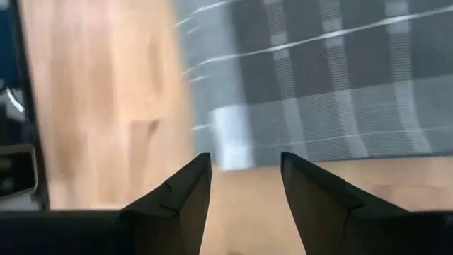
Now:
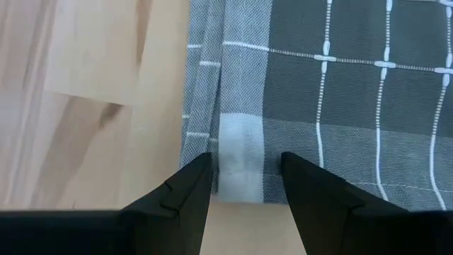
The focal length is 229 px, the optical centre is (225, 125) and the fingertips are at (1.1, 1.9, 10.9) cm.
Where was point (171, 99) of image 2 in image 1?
[184, 108]
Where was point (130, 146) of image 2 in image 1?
[168, 147]
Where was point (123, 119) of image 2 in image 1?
[160, 129]
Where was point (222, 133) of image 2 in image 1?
[216, 124]
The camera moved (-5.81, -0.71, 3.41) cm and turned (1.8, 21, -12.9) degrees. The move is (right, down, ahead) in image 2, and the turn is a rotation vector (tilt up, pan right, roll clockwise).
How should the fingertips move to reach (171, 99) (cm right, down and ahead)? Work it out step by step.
In image 1: (184, 108)
Lens distortion: small
With the camera's turn undone = (184, 108) rotated by (-1.8, -21, 12.9) degrees = (93, 93)
Parallax in x = 93 − 171 = -78 px
Pixels from centre = 93 − 225 = -132 px
Depth = (focal length × move right − pixels from centre × move ahead) ÷ parallax = (229 × (-5.81) − (-132) × 3.41) ÷ (-78) = (-1330.49 − (-450.12)) ÷ (-78) = -880.37 ÷ (-78) = 11.3 cm
Right of the camera = (x − centre x) × depth ÷ focal length = (171 − 225) × 11.3 ÷ 229 = -2.7 cm
Down from the camera = (y − centre y) × depth ÷ focal length = (99 − 125) × 11.3 ÷ 229 = -1.3 cm
From the fingertips = (right, down, depth) − fingertips = (-2.7, -1.3, 11.3) − (1.1, 1.9, 10.9) = (-3.8, -3.2, 0.4) cm
Between the fingers? no
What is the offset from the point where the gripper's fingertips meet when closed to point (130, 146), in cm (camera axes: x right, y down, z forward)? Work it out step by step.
In image 1: (168, 147)
Lens distortion: small
With the camera's turn undone = (168, 147) rotated by (-1.8, -21, 12.9) degrees = (60, 133)
Parallax in x = 60 − 130 = -70 px
Pixels from centre = 60 − 225 = -165 px
Depth = (focal length × move right − pixels from centre × move ahead) ÷ parallax = (229 × (-5.81) − (-165) × 3.41) ÷ (-70) = (-1330.49 − (-562.65)) ÷ (-70) = -767.84 ÷ (-70) = 11.0 cm
Right of the camera = (x − centre x) × depth ÷ focal length = (130 − 225) × 11.0 ÷ 229 = -4.6 cm
Down from the camera = (y − centre y) × depth ÷ focal length = (146 − 125) × 11.0 ÷ 229 = 1.0 cm
From the fingertips = (right, down, depth) − fingertips = (-4.6, 1.0, 11.0) − (1.1, 1.9, 10.9) = (-5.7, -0.9, 0.1) cm
Between the fingers? no
